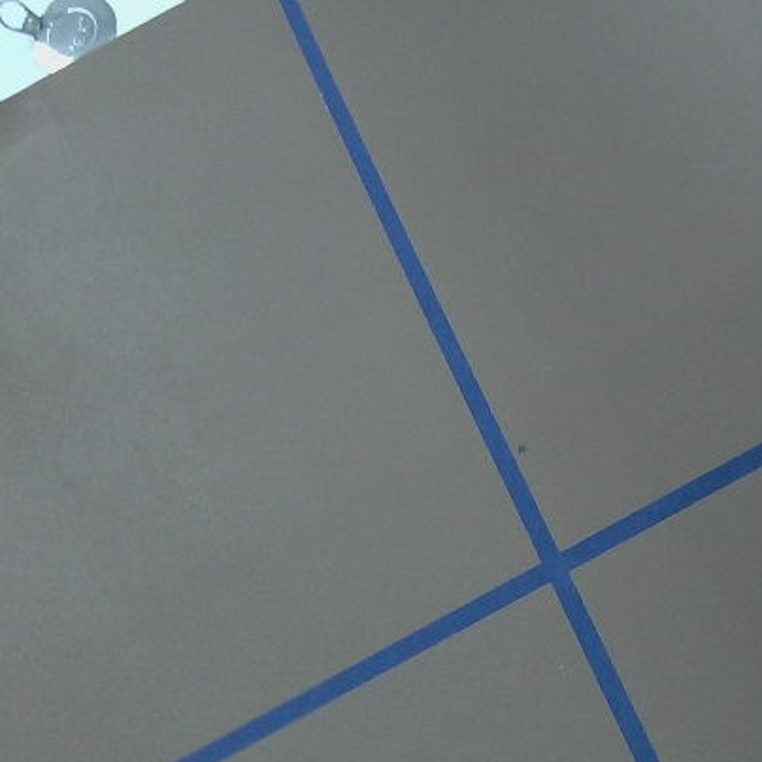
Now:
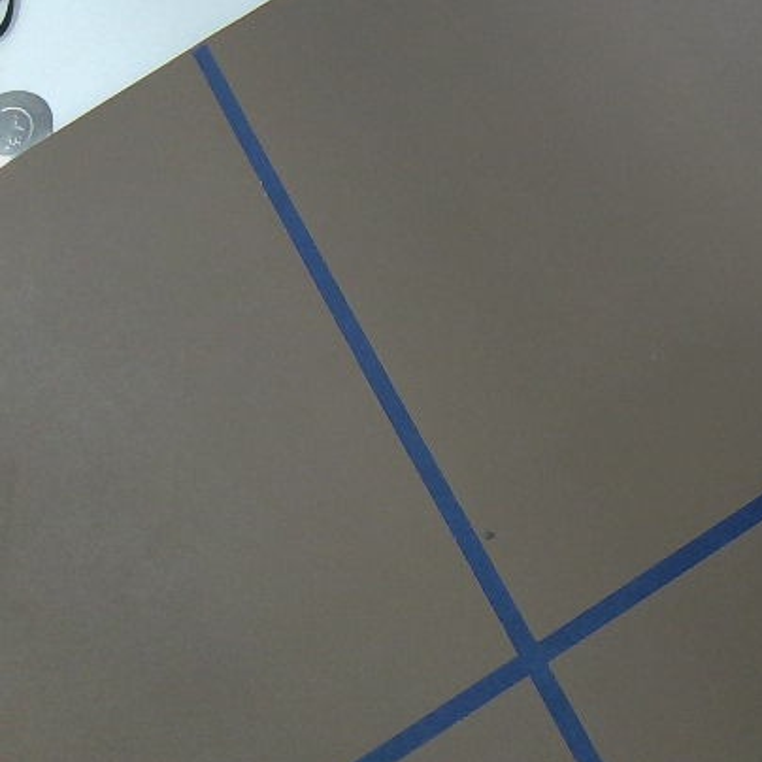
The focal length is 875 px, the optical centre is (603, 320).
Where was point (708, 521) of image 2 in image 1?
[731, 451]
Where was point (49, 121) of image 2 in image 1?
[113, 25]
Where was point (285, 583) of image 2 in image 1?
[325, 479]
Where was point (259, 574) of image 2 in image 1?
[300, 468]
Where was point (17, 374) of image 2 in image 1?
[78, 264]
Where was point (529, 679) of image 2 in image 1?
[550, 586]
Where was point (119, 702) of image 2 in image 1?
[162, 577]
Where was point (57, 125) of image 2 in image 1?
[121, 29]
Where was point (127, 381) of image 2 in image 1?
[183, 278]
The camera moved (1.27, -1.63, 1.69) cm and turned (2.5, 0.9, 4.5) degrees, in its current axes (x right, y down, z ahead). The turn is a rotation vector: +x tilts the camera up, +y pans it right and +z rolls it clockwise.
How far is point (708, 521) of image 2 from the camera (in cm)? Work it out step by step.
Match in image 1: (731, 451)
Lens distortion: small
Corrected for the turn = (731, 451) rotated by (-2.5, -0.9, -4.5) degrees = (729, 480)
Disparity in y = 480 - 521 = -41 px
Pixels from centre = 480 - 320 = 160 px
Depth = (focal length * move down - pixels from centre * move ahead) / disparity = (875 * (-1.63) - 160 * 1.69) / (-41) = (-1426.25 - 270.4) / (-41) = -1696.65 / (-41) = 41.4 cm
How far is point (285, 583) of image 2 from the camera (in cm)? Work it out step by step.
Match in image 1: (325, 479)
Lens distortion: small
Corrected for the turn = (325, 479) rotated by (-2.5, -0.9, -4.5) degrees = (322, 542)
Disparity in y = 542 - 583 = -41 px
Pixels from centre = 542 - 320 = 222 px
Depth = (focal length * move down - pixels from centre * move ahead) / disparity = (875 * (-1.63) - 222 * 1.69) / (-41) = (-1426.25 - 375.18) / (-41) = -1801.43 / (-41) = 43.9 cm
